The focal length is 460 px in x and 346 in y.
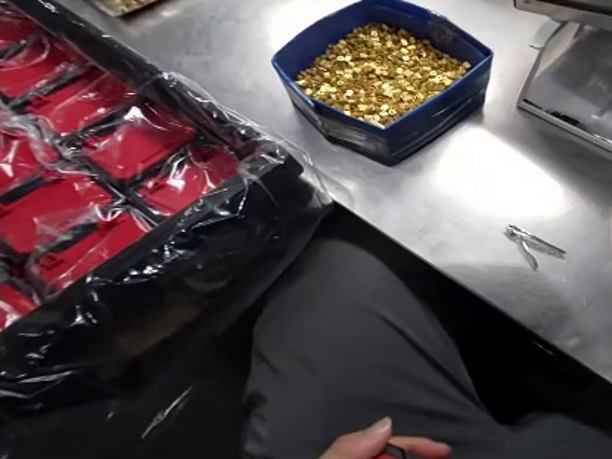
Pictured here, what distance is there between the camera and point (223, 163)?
0.44 m

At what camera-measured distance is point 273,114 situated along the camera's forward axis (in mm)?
481

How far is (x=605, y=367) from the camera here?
1.115ft

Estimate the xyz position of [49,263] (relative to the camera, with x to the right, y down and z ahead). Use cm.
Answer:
(-19.8, 3.2, 45.7)

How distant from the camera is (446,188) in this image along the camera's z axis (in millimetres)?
439

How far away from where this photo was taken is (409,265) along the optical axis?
17.59 inches

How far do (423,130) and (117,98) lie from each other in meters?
0.30

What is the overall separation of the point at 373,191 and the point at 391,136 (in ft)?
0.29

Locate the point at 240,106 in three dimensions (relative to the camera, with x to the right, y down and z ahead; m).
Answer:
(-0.064, -0.166, 0.485)

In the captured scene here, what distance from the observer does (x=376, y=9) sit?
0.40 m

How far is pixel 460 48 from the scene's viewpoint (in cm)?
39.1

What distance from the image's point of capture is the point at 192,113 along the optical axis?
16.03 inches

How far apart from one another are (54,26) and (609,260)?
22.61 inches

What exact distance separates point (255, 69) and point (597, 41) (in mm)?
372

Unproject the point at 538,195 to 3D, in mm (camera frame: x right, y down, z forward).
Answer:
(221, -41, 403)

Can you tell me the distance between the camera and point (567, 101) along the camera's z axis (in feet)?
1.27

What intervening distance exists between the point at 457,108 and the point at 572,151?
0.13 m
